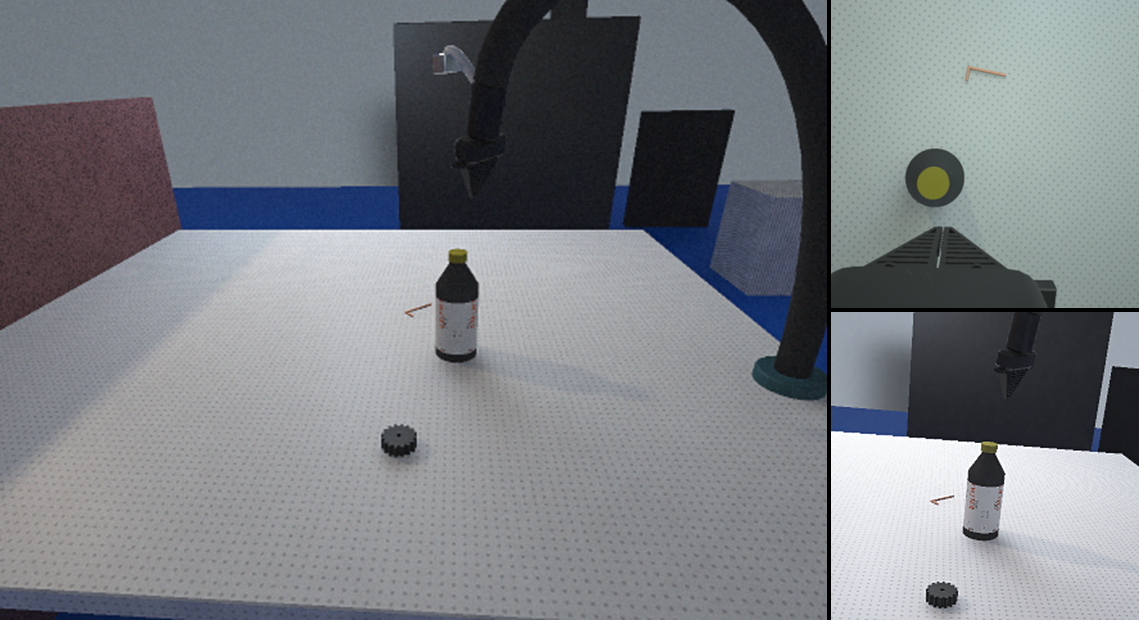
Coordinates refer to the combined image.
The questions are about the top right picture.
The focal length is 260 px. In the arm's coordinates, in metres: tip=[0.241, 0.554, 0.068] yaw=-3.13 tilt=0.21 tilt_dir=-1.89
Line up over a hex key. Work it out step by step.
Hex key: pixel (982, 70)
Going straight down, the gripper lands at: (943, 197)
Offset right in the picture ≈ 0.060 m
Offset up in the picture ≈ 0.181 m
Picture right, in the arm's axes = (cos(yaw), sin(yaw)) = (cos(-3.13), sin(-3.13)) = (-1.000, -0.012)
Picture up, in the arm's axes = (-sin(yaw), cos(yaw)) = (0.012, -1.000)
Move = offset right × picture right + offset up × picture up = 0.060 × (-1.000, -0.012) + 0.181 × (0.012, -1.000) = (-0.058, -0.182) m
Goal = tip + move = (0.241, 0.554) + (-0.058, -0.182) = (0.183, 0.372) m
Distance to move = √((-0.058)² + (-0.182)²) = 0.191 m
Lined up before the move (within 0.02 m)? 0.191 ≥ 0.02, so no
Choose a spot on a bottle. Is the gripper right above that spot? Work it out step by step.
Bottle: pixel (934, 177)
Going straight down, the gripper lands at: (943, 197)
Offset right in the picture ≈ -0.009 m
Offset up in the picture ≈ 0.024 m
Picture right, in the arm's axes = (cos(yaw), sin(yaw)) = (cos(-3.13), sin(-3.13)) = (-1.000, -0.012)
Picture up, in the arm's axes = (-sin(yaw), cos(yaw)) = (0.012, -1.000)
Move = offset right × picture right + offset up × picture up = -0.009 × (-1.000, -0.012) + 0.024 × (0.012, -1.000) = (0.009, -0.024) m
Goal = tip + move = (0.241, 0.554) + (0.009, -0.024) = (0.250, 0.530) m
Distance to move = √(0.009² + (-0.024)²) = 0.026 m
Lined up (within 0.02 m)? 0.026 ≥ 0.02, so no
